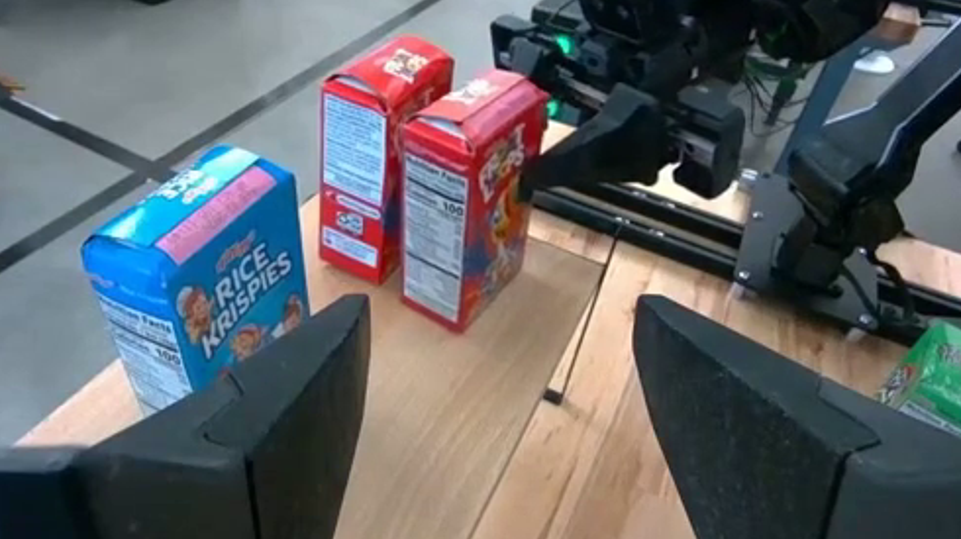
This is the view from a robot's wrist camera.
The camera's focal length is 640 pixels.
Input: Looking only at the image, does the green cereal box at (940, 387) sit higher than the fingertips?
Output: no
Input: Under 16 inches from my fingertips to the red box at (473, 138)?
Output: yes
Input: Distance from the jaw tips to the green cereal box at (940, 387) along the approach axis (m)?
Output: 0.234
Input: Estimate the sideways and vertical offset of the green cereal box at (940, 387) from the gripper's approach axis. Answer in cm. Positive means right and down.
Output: [29.0, 17.7]
